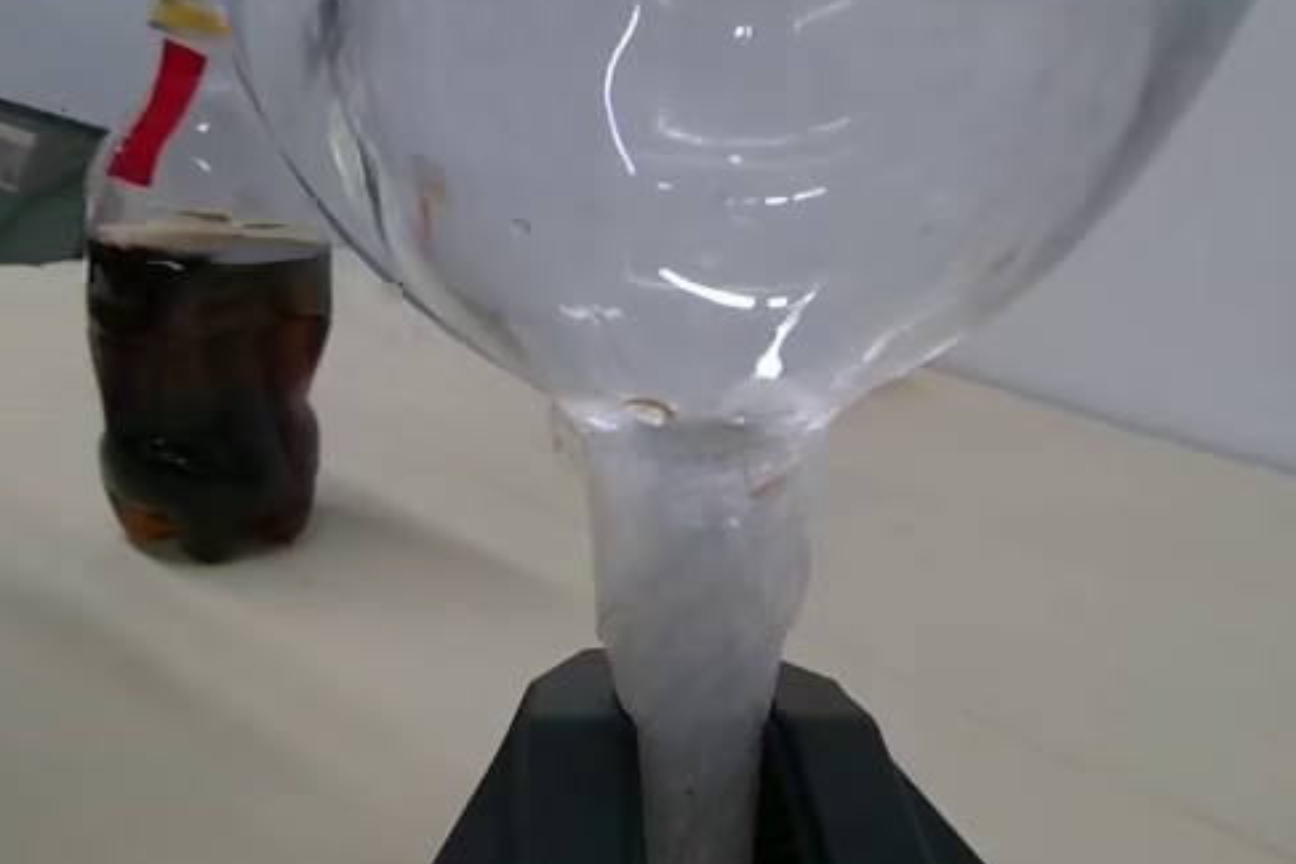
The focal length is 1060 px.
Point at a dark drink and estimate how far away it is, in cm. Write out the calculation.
Position in the image: (209, 326)
Endpoints: (209, 236), (209, 561)
Apparent span = 561 - 236 = 325 px
True span ≈ 9.7 cm
Depth = focal length × true span / apparent span = 1060 × 9.7 / 325 = 31.6 cm
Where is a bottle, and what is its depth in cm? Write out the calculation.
Position in the image: (209, 268)
Endpoints: (89, 255), (329, 255)
Apparent span = 329 - 89 = 240 px
True span ≈ 6.7 cm
Depth = focal length × true span / apparent span = 1060 × 6.7 / 240 = 29.6 cm
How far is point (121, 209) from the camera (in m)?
0.274
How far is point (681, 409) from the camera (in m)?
0.075
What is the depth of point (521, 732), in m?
0.075
